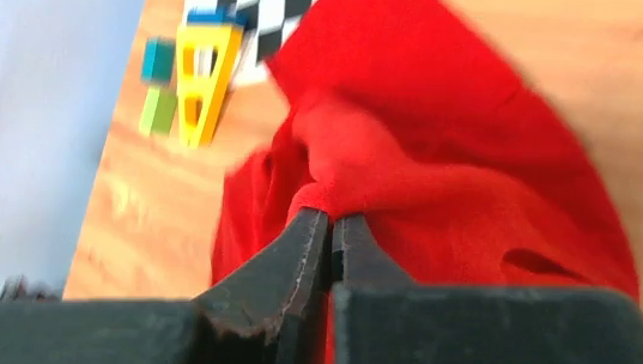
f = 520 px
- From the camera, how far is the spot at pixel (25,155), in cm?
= 69.7
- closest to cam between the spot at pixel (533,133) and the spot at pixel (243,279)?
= spot at pixel (243,279)
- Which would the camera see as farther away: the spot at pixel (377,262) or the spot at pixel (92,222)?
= spot at pixel (92,222)
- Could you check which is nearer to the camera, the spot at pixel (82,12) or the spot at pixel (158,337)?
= spot at pixel (158,337)
